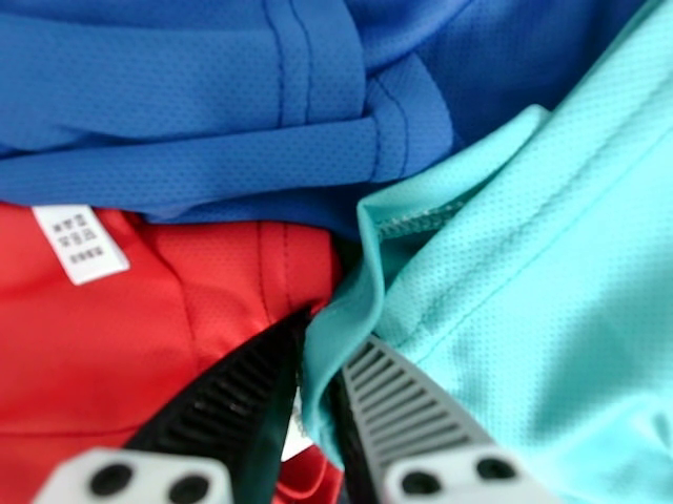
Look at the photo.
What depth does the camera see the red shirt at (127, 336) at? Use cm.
11.2
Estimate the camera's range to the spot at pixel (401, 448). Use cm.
8.1
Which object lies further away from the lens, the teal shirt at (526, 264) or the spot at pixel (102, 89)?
teal shirt at (526, 264)
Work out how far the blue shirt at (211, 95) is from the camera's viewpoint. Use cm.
8.7
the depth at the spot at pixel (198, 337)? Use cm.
11.4
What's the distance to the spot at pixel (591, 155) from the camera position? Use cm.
9.9
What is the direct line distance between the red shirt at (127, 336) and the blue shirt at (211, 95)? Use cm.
6.0
